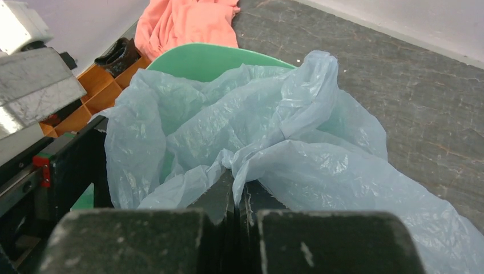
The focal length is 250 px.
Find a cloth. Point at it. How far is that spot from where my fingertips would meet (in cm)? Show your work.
Where the fingertips would meet: pixel (238, 165), depth ~ 15.0 cm
Cloth: pixel (178, 22), depth ~ 60.0 cm
Ahead = object depth - fingertip depth = 60.0 - 15.0 = 45.0 cm
Right of the fingertips ~ -15.0 cm
Down from the fingertips ~ -29.8 cm
Straight-line distance = sqrt(ahead**2 + right**2 + down**2) = sqrt(45.0**2 + (-15.0)**2 + (-29.8)**2) = 56.0 cm
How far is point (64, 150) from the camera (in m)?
0.138
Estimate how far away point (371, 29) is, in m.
0.528
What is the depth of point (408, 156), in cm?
41.4
